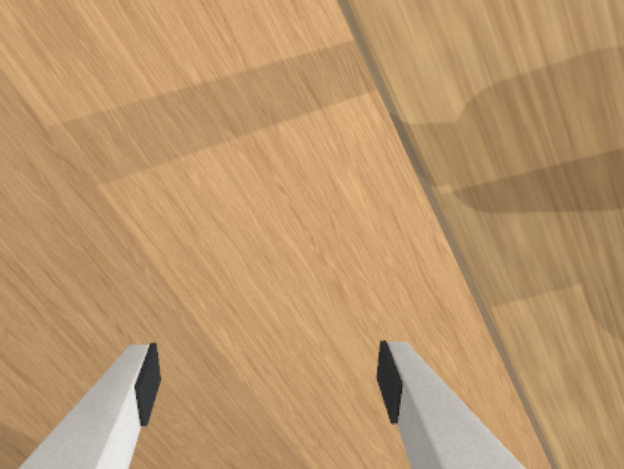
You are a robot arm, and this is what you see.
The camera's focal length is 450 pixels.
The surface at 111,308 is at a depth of 110.1 centimetres.
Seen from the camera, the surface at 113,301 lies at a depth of 109.3 centimetres.
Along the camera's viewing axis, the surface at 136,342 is 115.3 centimetres out.
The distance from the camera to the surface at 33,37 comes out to 82.1 centimetres.
